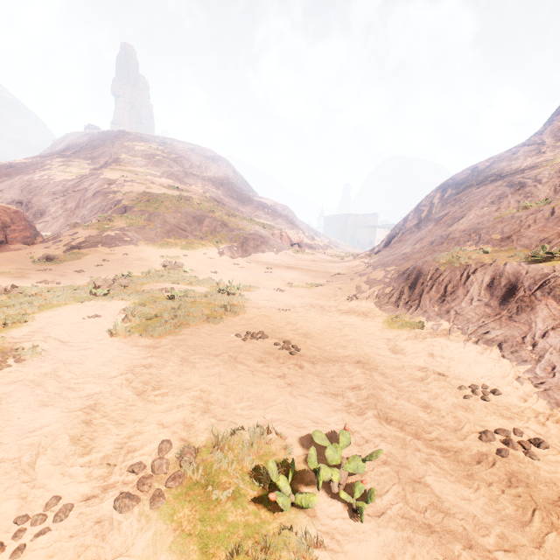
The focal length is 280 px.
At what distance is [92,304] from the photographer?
914cm

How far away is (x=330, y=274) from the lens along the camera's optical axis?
21.2m

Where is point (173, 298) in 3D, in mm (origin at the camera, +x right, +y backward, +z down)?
(-4022, -10594, 712)

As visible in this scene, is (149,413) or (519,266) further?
(519,266)

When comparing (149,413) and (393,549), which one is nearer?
(393,549)

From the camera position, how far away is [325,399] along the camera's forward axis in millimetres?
4660

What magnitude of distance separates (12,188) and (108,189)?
59.8 ft

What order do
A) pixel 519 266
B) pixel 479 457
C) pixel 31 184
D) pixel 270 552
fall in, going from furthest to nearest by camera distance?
pixel 31 184, pixel 519 266, pixel 479 457, pixel 270 552

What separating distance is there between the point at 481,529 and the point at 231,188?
205ft

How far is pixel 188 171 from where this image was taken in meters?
55.9

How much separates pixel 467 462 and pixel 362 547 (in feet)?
6.47

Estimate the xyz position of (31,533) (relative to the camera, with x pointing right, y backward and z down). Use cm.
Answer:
(-210, -237, 214)

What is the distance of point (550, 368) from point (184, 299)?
10028 millimetres

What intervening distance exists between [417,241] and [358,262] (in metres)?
8.75

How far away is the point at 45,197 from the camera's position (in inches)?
1447

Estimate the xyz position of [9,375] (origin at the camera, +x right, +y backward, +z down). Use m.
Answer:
(-4.55, -4.71, 1.61)

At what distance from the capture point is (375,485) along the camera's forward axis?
3.10 metres

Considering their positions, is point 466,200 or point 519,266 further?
point 466,200

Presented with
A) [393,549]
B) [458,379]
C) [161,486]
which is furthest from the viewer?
[458,379]

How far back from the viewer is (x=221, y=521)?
2570mm

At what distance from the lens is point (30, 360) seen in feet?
17.2

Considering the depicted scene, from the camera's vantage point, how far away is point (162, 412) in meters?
4.07

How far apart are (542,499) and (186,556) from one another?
3708 mm
